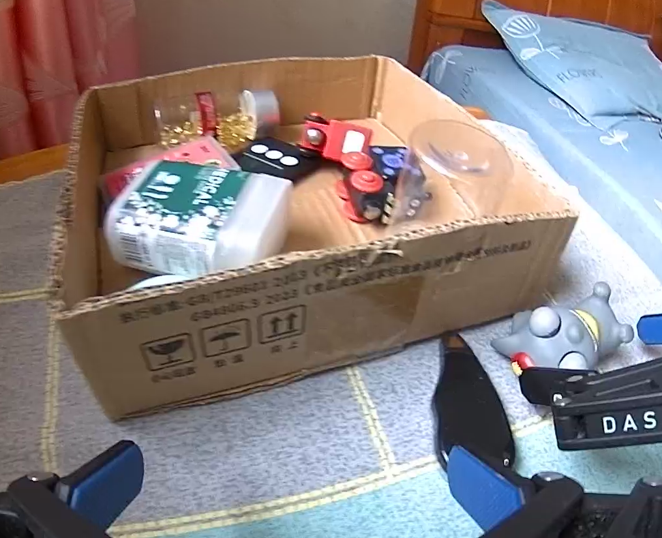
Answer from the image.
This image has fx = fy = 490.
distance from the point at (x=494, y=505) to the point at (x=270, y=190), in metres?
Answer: 0.183 metres
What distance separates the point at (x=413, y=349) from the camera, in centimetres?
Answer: 25.5 centimetres
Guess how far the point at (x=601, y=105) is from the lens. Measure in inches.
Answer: 35.7 inches
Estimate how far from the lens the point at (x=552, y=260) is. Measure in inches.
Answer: 9.7 inches
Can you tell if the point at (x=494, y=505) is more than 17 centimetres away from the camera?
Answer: No
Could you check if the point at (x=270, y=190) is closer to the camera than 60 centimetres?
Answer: Yes
